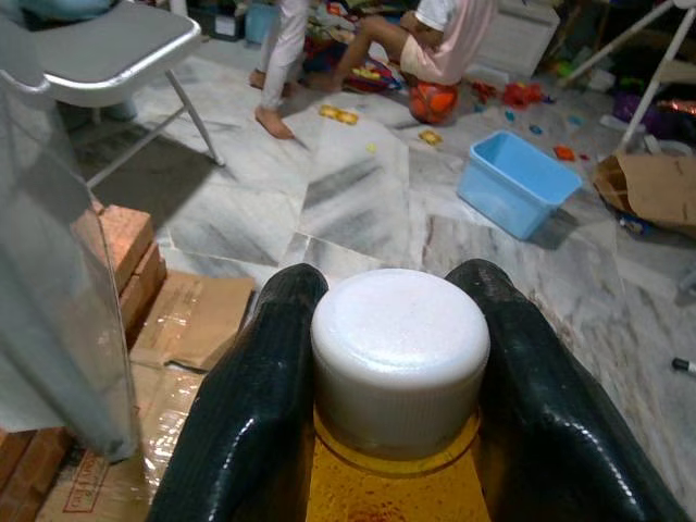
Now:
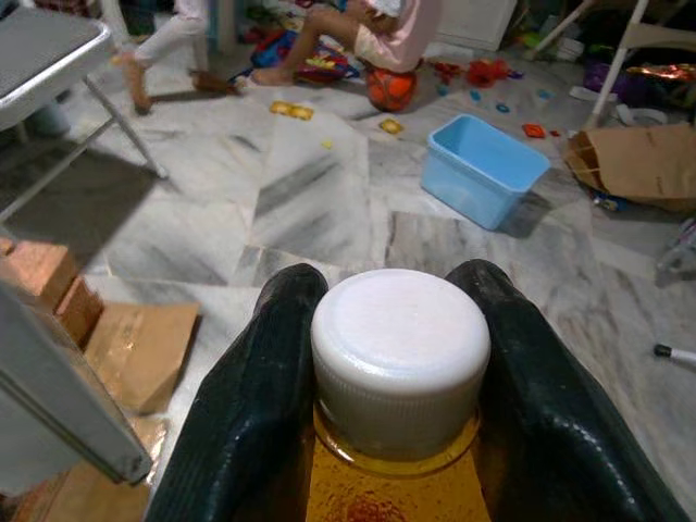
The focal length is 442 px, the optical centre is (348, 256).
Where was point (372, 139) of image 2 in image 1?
[412, 148]
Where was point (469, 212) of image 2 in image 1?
[502, 221]
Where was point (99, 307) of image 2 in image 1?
[164, 273]
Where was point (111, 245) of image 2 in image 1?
[174, 221]
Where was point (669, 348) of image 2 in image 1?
[686, 362]
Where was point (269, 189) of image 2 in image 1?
[317, 184]
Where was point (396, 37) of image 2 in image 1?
[440, 50]
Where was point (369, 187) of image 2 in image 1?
[408, 191]
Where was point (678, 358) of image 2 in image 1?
[694, 372]
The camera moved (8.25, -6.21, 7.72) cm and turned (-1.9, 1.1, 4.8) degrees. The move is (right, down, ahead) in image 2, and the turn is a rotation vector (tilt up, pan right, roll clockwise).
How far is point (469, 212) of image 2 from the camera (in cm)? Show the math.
Same point in image 1: (502, 221)
Lens distortion: small
Without the rotation = (502, 221) rotated by (1.9, -1.1, -4.8) degrees = (489, 194)
Disparity in x = 489 − 469 = 20 px
Pixels from centre = 489 − 348 = 141 px
Depth = (focal length × move right − pixels from centre × move ahead) ÷ disparity = (442 × 8.25 − 141 × 7.72) ÷ 20 = (3646.5 − 1088.52) ÷ 20 = 2557.98 ÷ 20 = 127.9 cm
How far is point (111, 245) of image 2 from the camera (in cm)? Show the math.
Same point in image 1: (174, 221)
Lens distortion: small
Without the rotation = (174, 221) rotated by (1.9, -1.1, -4.8) degrees = (161, 221)
Disparity in x = 161 − 111 = 50 px
Pixels from centre = 161 − 348 = -187 px
Depth = (focal length × move right − pixels from centre × move ahead) ÷ disparity = (442 × 8.25 − (-187) × 7.72) ÷ 50 = (3646.5 − (-1443.64)) ÷ 50 = 5090.14 ÷ 50 = 101.8 cm
